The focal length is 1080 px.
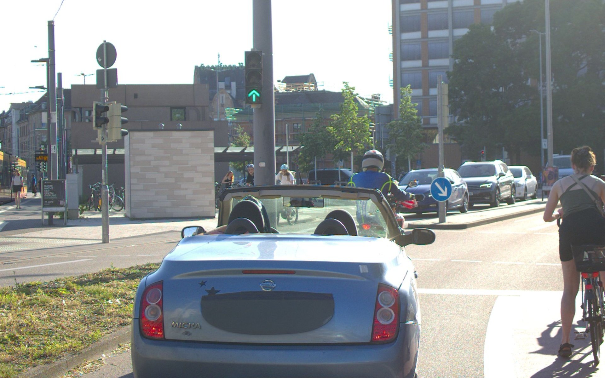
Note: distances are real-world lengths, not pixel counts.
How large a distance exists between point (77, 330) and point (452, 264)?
888cm

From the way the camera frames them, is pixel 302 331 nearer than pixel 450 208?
Yes

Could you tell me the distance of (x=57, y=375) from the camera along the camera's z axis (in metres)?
7.52

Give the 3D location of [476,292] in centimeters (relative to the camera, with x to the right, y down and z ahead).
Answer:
(219, 133, 1344)

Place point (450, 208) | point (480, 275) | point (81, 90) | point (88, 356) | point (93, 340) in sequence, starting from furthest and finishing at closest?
1. point (81, 90)
2. point (450, 208)
3. point (480, 275)
4. point (93, 340)
5. point (88, 356)

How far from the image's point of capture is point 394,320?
6.02 metres

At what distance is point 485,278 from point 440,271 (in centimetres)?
111

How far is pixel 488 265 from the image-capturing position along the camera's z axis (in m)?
17.1

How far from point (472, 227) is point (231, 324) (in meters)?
20.6

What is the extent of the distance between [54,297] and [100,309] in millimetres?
1000

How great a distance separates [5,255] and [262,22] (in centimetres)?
798

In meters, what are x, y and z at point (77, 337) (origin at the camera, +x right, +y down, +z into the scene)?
(-1.85, 1.26, 9.00)

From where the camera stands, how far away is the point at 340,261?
5983 millimetres

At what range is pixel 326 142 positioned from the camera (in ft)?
236

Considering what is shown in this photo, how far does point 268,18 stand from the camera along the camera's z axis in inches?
647

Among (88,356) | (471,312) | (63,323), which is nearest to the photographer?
(88,356)

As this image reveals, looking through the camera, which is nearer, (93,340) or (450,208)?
(93,340)

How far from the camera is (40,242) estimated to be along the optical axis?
81.5ft

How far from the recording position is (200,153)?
34774 mm

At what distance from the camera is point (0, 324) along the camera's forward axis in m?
9.55

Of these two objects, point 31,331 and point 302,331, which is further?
point 31,331

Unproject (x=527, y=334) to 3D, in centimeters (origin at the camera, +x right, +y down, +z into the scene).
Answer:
(215, 140, 1021)

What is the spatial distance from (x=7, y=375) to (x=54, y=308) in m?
3.43
